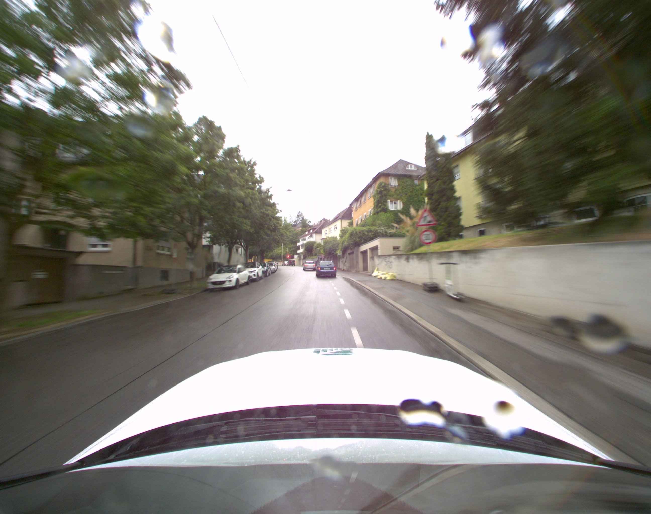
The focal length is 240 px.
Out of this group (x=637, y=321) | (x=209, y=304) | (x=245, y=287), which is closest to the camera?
(x=637, y=321)

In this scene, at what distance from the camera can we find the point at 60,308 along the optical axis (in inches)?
378

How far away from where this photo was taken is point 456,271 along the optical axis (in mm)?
8356

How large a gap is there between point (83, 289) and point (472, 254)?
55.5ft

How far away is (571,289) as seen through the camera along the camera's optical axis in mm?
4436

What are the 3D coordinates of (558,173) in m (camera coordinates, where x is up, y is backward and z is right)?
(1.65, -4.95, 4.65)

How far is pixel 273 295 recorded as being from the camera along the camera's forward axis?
10416mm

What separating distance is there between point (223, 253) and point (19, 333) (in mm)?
25591

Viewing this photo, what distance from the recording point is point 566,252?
452 cm

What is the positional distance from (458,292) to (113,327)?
10.2m

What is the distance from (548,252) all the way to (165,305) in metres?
12.2

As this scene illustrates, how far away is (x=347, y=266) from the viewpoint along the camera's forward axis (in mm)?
32290

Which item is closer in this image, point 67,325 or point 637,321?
point 637,321

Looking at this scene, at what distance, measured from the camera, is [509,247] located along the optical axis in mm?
7107

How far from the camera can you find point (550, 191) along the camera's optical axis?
4.78 m

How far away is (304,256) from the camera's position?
246ft

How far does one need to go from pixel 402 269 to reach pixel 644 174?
33.5 feet

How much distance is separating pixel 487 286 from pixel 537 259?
1794 mm

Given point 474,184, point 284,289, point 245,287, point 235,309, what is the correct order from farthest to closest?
1. point 245,287
2. point 284,289
3. point 235,309
4. point 474,184

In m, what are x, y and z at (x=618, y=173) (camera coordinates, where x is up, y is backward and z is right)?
(1.22, -3.67, 4.34)

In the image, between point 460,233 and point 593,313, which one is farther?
point 460,233

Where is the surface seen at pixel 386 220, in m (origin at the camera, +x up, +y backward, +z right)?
(4.15, -29.68, 6.90)

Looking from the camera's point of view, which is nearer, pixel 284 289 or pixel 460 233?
pixel 284 289
